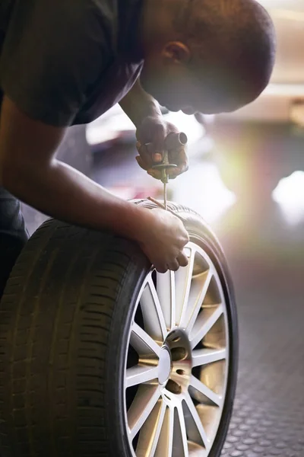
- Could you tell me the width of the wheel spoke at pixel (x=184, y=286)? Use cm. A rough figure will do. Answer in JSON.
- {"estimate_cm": 3}
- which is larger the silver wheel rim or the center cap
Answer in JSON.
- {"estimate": "silver wheel rim"}
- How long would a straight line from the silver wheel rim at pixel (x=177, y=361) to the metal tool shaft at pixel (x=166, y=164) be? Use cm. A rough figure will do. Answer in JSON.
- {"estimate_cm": 40}
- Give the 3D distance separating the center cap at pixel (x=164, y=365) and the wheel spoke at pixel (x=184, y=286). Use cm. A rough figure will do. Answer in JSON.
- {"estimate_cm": 17}
